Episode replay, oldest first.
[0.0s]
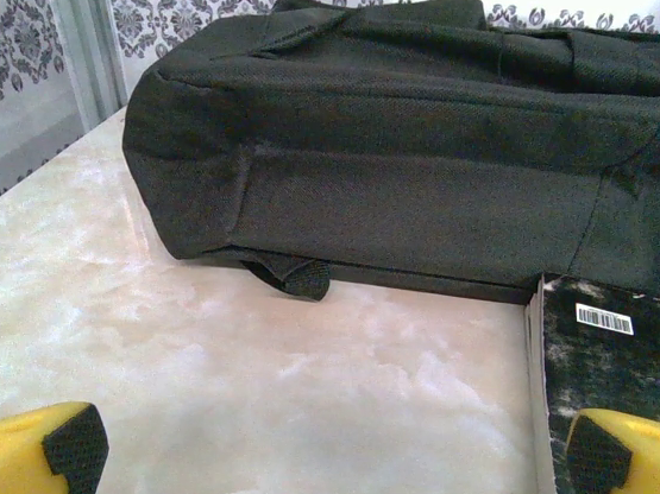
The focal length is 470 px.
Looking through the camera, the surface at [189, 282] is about 0.26 m away.
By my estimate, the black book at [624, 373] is 0.19 m from the camera.
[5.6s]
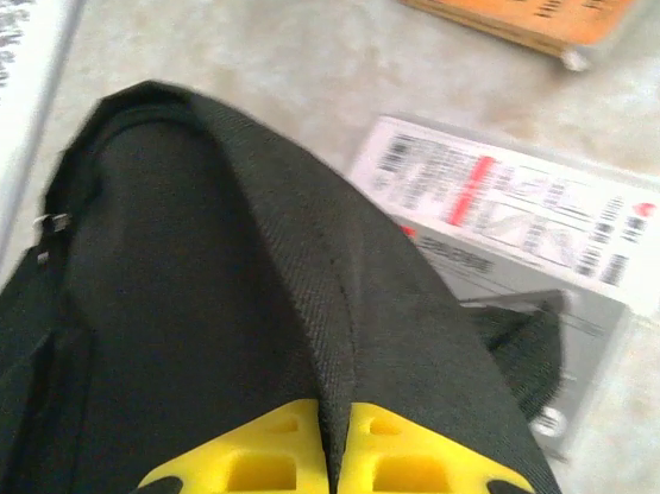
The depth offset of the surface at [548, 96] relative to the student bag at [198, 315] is 0.13 m.
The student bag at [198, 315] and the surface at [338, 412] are 0.13 m apart.
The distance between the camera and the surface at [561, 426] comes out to 0.24 m.
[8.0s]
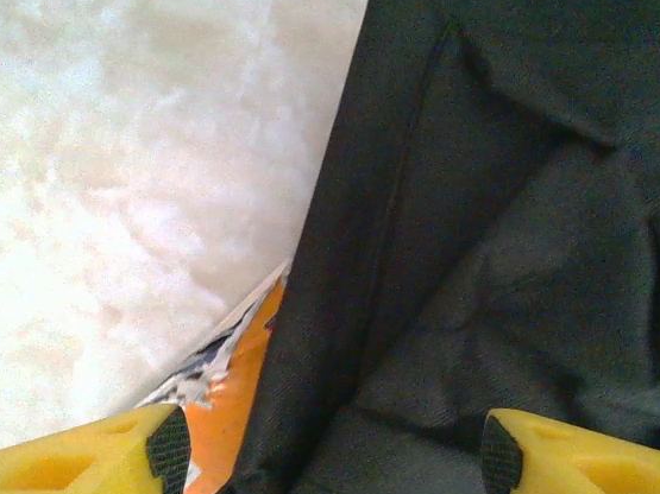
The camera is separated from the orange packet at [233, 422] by 0.24 m.
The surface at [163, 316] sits 0.25 m from the camera.
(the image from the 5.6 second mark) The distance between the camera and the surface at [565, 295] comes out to 0.26 m.
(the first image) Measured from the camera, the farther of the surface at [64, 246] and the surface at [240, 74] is the surface at [64, 246].
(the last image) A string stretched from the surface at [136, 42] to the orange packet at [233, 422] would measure 0.22 m.
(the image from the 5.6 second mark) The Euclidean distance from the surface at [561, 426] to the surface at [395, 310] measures 0.17 m.
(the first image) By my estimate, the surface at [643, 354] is 0.20 m from the camera.
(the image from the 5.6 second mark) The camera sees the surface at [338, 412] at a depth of 0.08 m.
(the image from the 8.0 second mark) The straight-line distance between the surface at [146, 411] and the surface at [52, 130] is 0.23 m.
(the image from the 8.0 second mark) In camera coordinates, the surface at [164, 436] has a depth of 0.08 m.
